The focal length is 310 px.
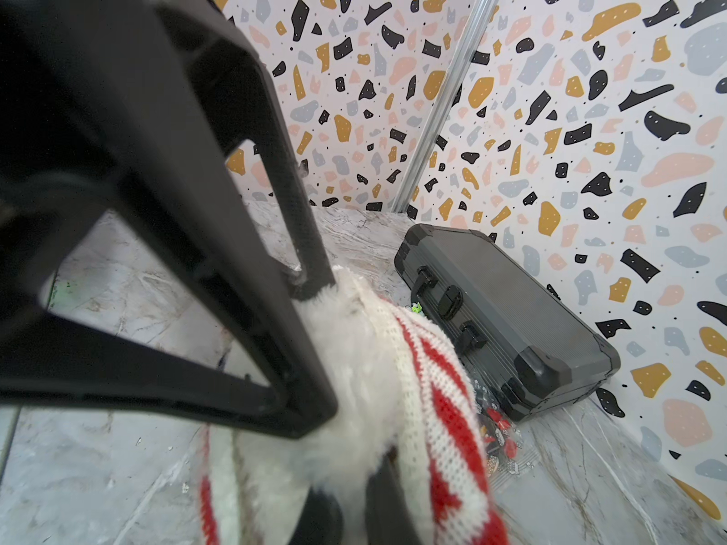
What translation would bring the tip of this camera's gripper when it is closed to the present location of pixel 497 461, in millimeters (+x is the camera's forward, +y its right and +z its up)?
(250, 151, -146)

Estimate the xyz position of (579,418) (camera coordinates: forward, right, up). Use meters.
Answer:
(0.482, 0.330, -0.210)

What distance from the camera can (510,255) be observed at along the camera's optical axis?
681 mm

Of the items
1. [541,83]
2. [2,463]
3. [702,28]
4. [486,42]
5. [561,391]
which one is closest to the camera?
[2,463]

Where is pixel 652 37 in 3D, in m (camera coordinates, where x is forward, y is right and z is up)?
(0.492, 0.453, 0.346)

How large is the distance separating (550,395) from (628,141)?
426mm

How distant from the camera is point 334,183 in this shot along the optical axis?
2.597 ft

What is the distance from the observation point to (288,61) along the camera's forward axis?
1.928 feet

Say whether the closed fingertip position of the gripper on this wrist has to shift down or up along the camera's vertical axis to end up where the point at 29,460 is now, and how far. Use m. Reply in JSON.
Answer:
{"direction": "down", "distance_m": 0.082}

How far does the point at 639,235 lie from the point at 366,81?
0.585 meters

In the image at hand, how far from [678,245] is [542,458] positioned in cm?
36.8

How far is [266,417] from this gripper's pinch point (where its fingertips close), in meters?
0.037

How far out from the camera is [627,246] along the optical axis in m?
0.525

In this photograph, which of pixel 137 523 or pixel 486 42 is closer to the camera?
pixel 137 523

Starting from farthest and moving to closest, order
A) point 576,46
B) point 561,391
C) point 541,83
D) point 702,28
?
1. point 541,83
2. point 576,46
3. point 702,28
4. point 561,391

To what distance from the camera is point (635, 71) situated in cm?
51.0

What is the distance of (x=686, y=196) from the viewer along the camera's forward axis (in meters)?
0.470

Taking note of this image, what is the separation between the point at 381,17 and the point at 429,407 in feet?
2.459

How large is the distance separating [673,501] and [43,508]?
26.80 inches

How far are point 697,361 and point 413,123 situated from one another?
0.692m

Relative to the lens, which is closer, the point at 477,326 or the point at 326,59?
the point at 477,326

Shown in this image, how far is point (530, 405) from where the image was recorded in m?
0.387

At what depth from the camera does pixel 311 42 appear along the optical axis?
1.933ft

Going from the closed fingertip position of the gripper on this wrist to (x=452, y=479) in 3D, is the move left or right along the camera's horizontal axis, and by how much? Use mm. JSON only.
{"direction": "right", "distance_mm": 28}

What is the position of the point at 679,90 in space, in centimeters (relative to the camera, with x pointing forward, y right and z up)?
(47.2, 47.2, 25.6)

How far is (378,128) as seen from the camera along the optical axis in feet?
2.495
